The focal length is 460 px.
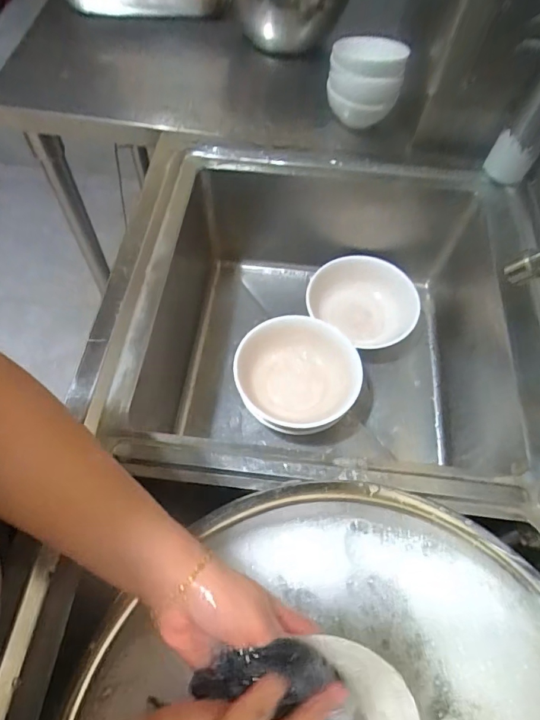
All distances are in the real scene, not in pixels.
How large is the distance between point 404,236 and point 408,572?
1.851 ft

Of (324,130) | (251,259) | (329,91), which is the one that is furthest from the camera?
(251,259)

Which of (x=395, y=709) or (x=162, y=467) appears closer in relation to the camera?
(x=395, y=709)

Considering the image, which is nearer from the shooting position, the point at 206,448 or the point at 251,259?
the point at 206,448

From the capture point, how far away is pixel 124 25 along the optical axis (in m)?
1.04

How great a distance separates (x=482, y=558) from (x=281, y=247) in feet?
2.04

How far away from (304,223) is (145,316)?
0.37 meters

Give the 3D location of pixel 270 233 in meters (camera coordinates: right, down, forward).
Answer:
(0.002, -0.232, 0.844)

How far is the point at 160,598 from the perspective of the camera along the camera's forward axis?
32.2 cm

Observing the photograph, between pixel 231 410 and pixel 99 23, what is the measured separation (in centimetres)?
91.6

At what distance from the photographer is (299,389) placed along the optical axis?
731mm

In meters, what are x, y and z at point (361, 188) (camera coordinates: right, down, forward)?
(0.144, -0.272, 0.725)

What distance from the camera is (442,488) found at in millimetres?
482

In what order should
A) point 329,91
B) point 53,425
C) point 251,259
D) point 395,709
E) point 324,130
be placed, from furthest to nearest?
point 251,259 → point 324,130 → point 329,91 → point 395,709 → point 53,425

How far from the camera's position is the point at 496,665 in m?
0.37

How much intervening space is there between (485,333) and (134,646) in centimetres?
57.9

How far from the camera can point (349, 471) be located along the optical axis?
48.6cm

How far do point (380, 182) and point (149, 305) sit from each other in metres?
0.41

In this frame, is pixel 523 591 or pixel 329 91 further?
pixel 329 91

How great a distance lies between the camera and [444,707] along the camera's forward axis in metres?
0.39

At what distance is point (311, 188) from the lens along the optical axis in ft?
2.48

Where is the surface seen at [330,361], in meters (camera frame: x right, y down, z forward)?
(0.095, 0.002, 0.726)

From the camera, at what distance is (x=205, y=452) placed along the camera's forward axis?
49.0cm
